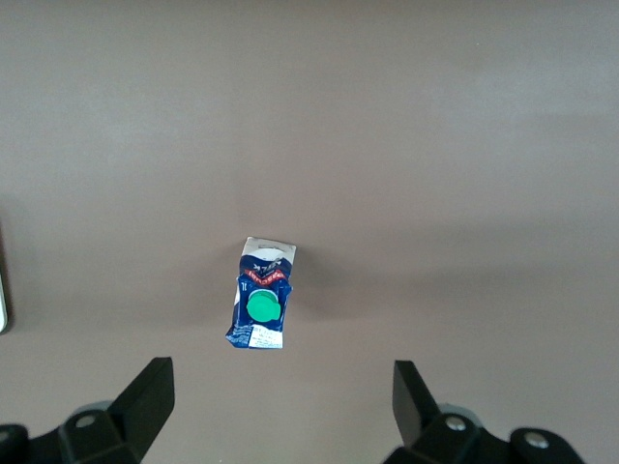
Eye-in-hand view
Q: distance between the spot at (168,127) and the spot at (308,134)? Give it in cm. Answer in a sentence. I get 20.1 centimetres.
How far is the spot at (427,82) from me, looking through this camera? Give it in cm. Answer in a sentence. The spot at (427,82) sits about 53.3 centimetres away.
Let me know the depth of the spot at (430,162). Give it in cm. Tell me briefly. Roughly 55.5 centimetres.
